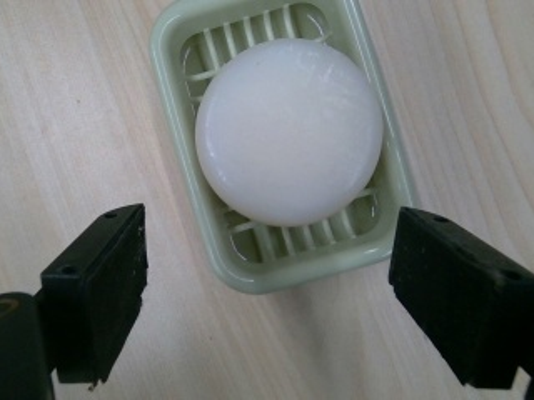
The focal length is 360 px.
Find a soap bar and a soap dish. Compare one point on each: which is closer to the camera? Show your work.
Soap bar: pixel (287, 130), depth: about 12.2 cm
Soap dish: pixel (171, 50), depth: about 14.6 cm
Comparison: 12.2 < 14.6
Closer: soap bar
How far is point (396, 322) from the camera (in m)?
0.174
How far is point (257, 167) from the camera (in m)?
0.123
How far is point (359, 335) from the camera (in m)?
0.174
